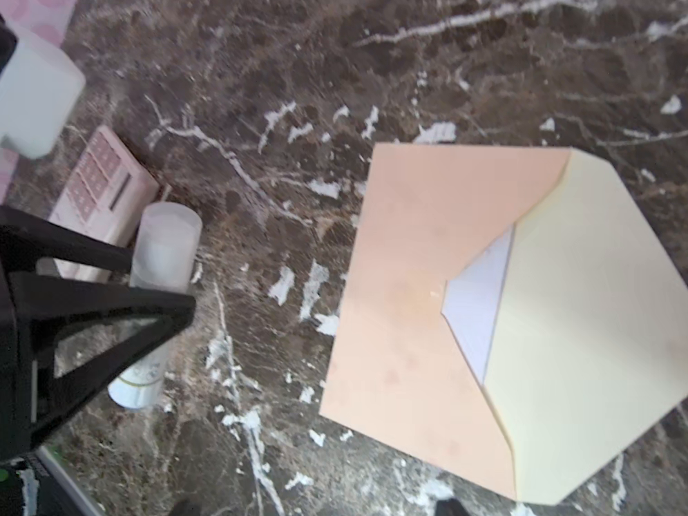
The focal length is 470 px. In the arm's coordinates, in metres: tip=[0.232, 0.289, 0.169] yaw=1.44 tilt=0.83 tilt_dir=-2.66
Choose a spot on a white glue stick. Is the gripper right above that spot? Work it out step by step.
White glue stick: at (168, 226)
Going straight down, the gripper lands at: (484, 383)
Offset right in the image ≈ -0.111 m
Offset up in the image ≈ 0.069 m
Image right, in the arm's axes = (cos(yaw), sin(yaw)) = (cos(1.44), sin(1.44)) = (0.130, 0.991)
Image up, in the arm's axes = (-sin(yaw), cos(yaw)) = (-0.991, 0.130)
Move = offset right × image right + offset up × image up = -0.111 × (0.130, 0.991) + 0.069 × (-0.991, 0.130) = (-0.083, -0.101) m
Target = tip + move = (0.232, 0.289) + (-0.083, -0.101) = (0.149, 0.188) m
Distance to move = √((-0.083)² + (-0.101)²) = 0.131 m
Lined up (within 0.02 m)? 0.131 ≥ 0.02, so no
